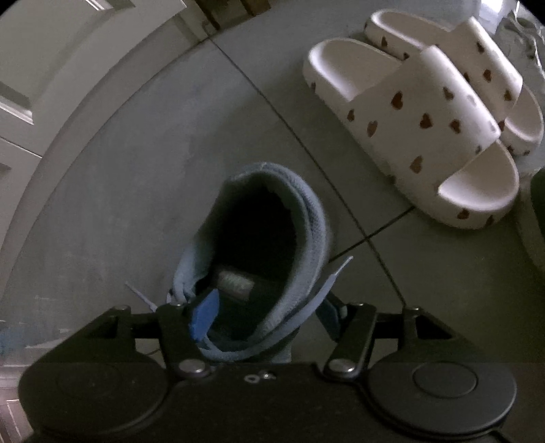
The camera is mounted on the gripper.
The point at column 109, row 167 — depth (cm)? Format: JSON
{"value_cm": 33.9}

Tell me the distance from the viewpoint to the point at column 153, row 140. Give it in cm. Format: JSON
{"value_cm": 31.1}

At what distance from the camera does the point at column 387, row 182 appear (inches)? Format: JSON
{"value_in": 7.8}

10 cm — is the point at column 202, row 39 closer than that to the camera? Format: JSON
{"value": false}

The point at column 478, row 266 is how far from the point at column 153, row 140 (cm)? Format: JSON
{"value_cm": 40.7}

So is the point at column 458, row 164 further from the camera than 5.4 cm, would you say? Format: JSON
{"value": true}

